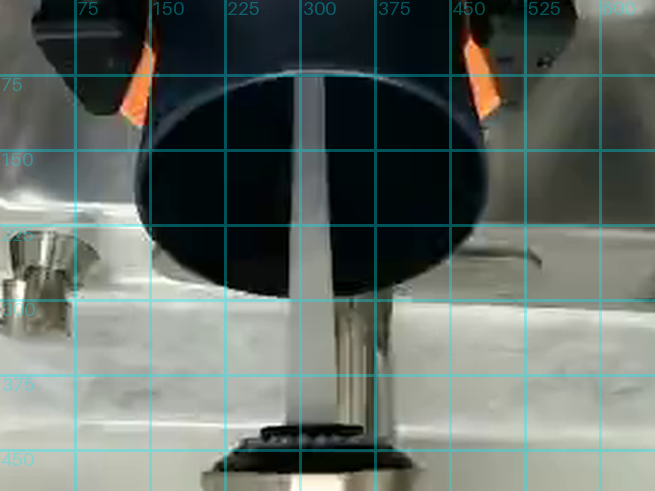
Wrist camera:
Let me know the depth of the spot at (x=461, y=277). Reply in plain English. The spot at (x=461, y=277) sits about 399 mm away.
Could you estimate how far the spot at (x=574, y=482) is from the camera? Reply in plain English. Its depth is about 444 mm.
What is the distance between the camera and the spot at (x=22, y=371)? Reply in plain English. About 408 mm.
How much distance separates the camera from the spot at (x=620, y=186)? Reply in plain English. Roughly 386 mm.
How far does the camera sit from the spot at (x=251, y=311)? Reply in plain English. About 451 mm from the camera.
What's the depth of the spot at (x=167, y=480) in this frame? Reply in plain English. The camera is 411 mm from the spot at (x=167, y=480).
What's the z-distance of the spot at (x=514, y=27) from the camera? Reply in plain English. I'd estimate 121 mm.
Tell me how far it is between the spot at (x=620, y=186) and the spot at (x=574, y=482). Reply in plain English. Just about 227 mm.
